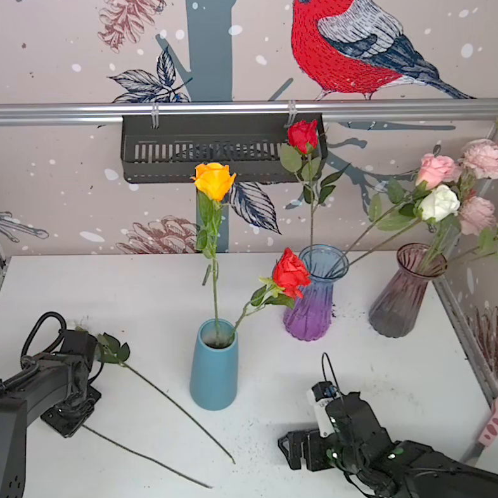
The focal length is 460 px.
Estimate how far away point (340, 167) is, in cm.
110.4
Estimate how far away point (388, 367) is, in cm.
103.5
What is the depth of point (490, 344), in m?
1.06
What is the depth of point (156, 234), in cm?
125.1
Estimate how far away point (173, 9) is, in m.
0.85
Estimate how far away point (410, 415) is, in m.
0.95
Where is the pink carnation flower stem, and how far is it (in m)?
(476, 215), 0.863 m
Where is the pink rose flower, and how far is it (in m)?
(434, 171), 0.775 m
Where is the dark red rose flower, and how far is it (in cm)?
(300, 154), 87.0 cm
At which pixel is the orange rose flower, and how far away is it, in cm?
(211, 180), 73.3 cm
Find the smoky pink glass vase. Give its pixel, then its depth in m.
(395, 307), 1.014 m
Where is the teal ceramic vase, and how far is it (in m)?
(214, 370), 0.853 m
